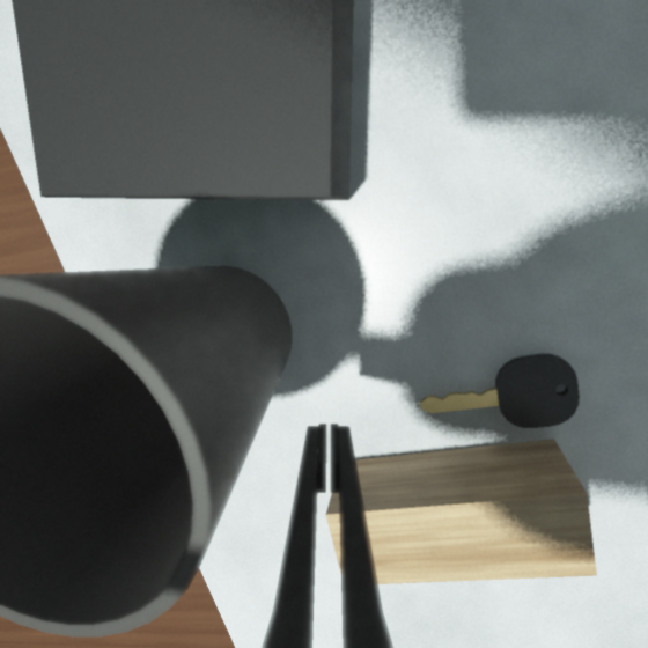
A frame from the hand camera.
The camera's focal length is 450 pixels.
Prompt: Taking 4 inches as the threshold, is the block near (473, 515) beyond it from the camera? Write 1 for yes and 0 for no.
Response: 1

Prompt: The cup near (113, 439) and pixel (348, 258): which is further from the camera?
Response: Pixel (348, 258)

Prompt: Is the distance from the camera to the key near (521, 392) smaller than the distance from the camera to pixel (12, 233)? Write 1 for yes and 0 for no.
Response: 1

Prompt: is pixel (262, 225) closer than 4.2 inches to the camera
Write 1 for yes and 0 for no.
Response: 0

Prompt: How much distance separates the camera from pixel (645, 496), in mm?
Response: 159 millimeters

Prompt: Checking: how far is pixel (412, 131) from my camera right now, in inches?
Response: 5.6 inches

